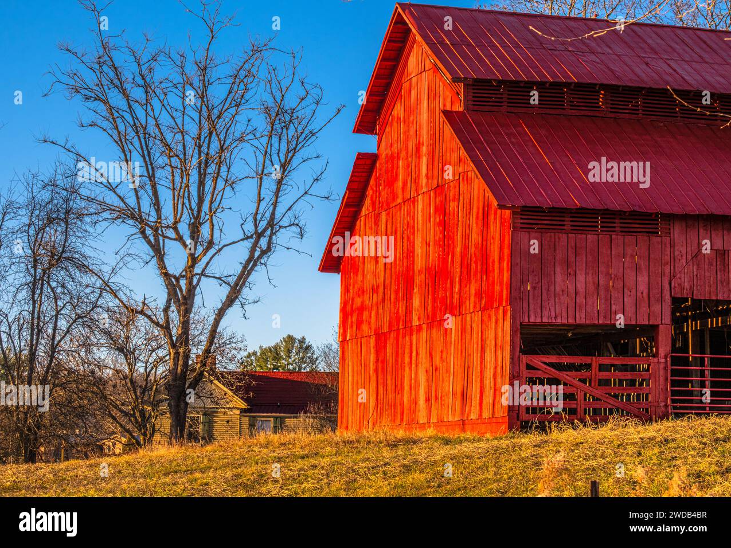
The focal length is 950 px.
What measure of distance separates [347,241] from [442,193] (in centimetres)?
704

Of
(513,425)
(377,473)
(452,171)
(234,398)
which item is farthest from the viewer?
(234,398)

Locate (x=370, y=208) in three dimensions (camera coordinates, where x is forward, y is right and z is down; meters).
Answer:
(28.22, 0.15, -1.94)

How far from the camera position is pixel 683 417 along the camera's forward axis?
69.2 feet

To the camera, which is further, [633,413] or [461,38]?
[461,38]

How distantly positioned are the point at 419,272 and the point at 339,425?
7.68m

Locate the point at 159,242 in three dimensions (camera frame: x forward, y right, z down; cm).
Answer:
(3143, -684, -104)

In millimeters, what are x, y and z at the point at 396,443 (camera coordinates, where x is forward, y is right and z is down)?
(19033, 621, 3410)

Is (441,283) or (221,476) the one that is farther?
(441,283)

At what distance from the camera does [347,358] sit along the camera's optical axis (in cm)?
2945

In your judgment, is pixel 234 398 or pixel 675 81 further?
pixel 234 398

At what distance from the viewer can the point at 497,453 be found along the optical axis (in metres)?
16.3

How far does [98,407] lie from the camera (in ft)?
113

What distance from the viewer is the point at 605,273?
20.3m

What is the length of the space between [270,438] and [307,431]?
4706 millimetres

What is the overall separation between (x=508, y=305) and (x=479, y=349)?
63.7 inches

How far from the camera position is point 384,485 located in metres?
14.2

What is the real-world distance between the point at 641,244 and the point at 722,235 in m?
1.99

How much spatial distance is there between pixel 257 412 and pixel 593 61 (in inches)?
1407

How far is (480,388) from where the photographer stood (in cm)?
2060

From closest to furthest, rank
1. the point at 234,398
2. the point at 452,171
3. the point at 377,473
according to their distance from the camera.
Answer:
the point at 377,473
the point at 452,171
the point at 234,398

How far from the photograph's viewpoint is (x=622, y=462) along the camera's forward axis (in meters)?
14.4

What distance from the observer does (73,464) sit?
2245 centimetres
